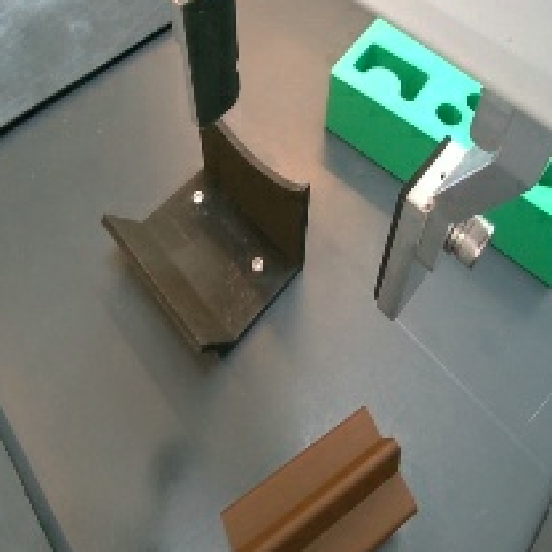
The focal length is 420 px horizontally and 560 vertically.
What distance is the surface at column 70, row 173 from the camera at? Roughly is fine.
Around 39 centimeters
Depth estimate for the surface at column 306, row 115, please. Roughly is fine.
Around 42 centimeters
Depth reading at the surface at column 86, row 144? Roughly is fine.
Around 40 centimeters
